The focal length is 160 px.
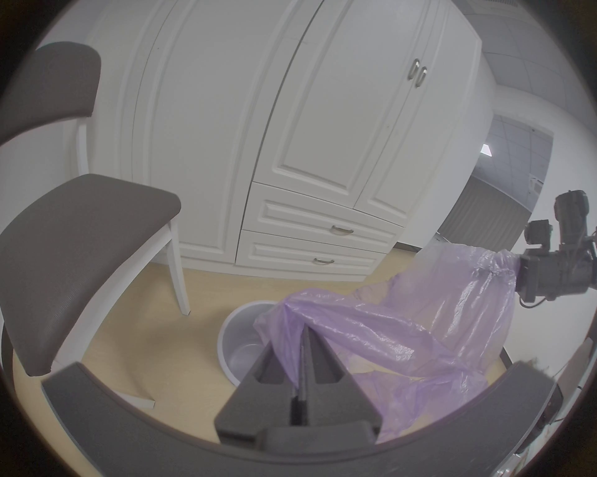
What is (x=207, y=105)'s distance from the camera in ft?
1.027

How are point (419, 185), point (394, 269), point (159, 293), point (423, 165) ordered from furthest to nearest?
point (394, 269) → point (419, 185) → point (423, 165) → point (159, 293)

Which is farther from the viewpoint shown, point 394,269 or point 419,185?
point 394,269

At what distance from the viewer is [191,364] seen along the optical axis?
35.6cm

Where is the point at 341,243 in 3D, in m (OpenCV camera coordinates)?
(0.202, 0.020, 0.725)

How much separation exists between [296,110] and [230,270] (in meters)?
0.656

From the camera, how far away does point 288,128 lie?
404 mm

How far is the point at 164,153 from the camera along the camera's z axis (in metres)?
0.349

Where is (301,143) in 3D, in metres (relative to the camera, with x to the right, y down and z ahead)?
(0.012, -0.285, 0.439)

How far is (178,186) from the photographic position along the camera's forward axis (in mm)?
421

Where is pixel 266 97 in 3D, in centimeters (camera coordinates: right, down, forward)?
(-8.2, -37.9, 33.7)

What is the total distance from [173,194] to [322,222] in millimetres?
502

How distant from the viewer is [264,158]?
1.448 feet

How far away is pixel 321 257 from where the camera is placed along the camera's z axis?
29.69 inches

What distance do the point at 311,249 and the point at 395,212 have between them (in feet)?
1.456

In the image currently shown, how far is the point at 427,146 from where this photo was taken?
509 mm

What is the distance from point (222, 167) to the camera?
42.7cm

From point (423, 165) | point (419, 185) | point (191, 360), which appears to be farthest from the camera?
point (419, 185)

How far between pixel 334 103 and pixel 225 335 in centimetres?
66.9

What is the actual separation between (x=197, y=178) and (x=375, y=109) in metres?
0.605

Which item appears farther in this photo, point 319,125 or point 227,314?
point 227,314

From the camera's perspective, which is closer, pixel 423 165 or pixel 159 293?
pixel 159 293

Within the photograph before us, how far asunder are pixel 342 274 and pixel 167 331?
853 mm
